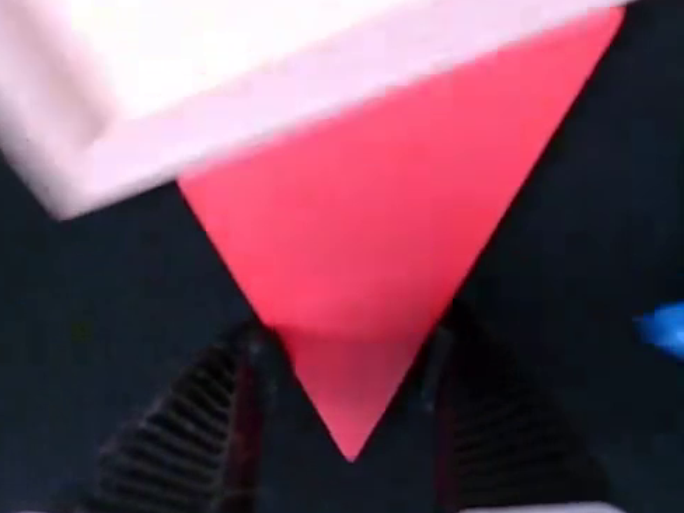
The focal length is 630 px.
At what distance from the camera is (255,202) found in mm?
117

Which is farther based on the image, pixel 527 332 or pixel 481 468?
pixel 527 332

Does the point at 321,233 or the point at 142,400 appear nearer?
the point at 321,233

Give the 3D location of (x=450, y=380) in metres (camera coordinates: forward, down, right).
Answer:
(0.104, 0.020, 0.018)

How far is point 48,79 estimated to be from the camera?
0.108 m

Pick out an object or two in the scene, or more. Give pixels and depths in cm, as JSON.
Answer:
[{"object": "red triangle", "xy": [386, 219], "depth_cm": 11.3}]

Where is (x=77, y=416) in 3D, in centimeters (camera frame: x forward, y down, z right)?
(15.6, 3.8, -6.3)

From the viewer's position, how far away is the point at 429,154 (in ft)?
0.348

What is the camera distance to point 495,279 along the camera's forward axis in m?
0.124

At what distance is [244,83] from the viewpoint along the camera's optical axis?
0.350 ft

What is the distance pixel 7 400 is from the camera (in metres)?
0.154

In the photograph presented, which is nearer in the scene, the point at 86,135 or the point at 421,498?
the point at 86,135

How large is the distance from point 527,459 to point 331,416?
0.061 m

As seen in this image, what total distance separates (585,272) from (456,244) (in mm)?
26

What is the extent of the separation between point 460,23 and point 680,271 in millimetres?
63

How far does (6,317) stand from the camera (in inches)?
5.52

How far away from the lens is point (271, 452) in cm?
15.8

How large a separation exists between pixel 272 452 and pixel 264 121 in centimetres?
8.6
